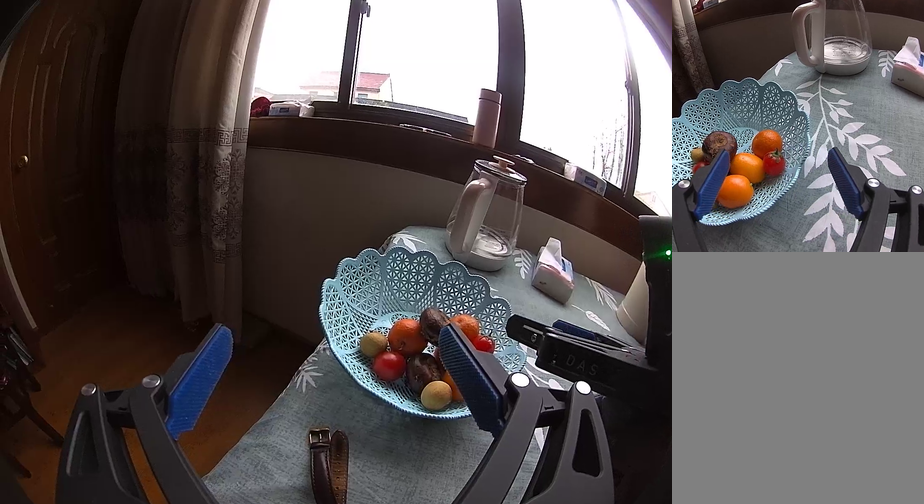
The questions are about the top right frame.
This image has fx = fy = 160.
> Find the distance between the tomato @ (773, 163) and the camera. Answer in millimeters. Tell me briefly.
The tomato @ (773, 163) sits 168 millimeters from the camera.
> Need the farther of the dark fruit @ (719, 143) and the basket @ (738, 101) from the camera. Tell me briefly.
Depth comparison of the dark fruit @ (719, 143) and the basket @ (738, 101): the farther is the basket.
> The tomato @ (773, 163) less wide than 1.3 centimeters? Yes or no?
no
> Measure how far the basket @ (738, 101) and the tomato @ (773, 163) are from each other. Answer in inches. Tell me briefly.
Measured point to point, the basket @ (738, 101) and the tomato @ (773, 163) are 5.4 inches apart.
